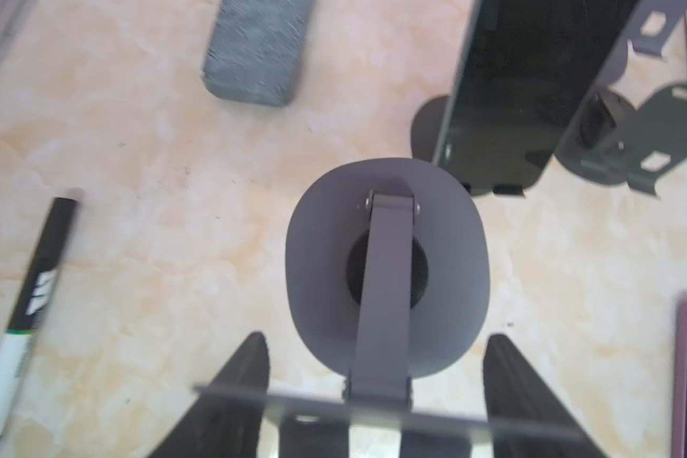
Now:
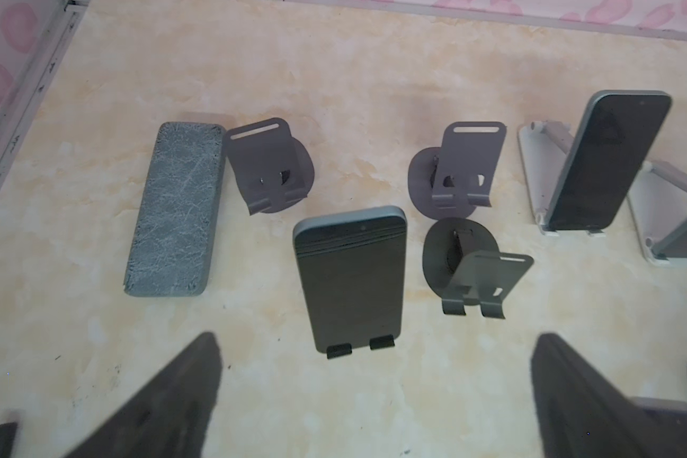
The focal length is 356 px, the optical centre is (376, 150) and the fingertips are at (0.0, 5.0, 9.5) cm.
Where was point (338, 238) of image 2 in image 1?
out of view
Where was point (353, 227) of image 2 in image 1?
out of view
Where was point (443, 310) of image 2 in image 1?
[580, 176]
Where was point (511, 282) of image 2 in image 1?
out of view
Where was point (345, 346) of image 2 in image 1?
[464, 184]
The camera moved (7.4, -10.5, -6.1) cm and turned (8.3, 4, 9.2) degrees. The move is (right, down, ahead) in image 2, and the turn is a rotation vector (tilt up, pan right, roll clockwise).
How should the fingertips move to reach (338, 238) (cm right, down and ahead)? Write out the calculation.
Match in image 1: out of view, so can't triangulate
Estimated depth: about 21.5 cm
Right of the camera: about -2.3 cm
Down from the camera: about 5.0 cm
Offset = (right, down, depth) - fingertips = (-2.3, 5.0, 21.5) - (0.0, 5.0, 9.5) = (-2.3, 0.0, 12.0) cm
Would closing now pinch that exact spot? no
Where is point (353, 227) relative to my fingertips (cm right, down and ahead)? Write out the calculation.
Match in image 1: out of view, so can't triangulate
Estimated depth: about 21.3 cm
Right of the camera: about -1.4 cm
Down from the camera: about 4.3 cm
Offset = (right, down, depth) - fingertips = (-1.4, 4.3, 21.3) - (0.0, 5.0, 9.5) = (-1.4, -0.7, 11.8) cm
Would closing now pinch that exact spot? no
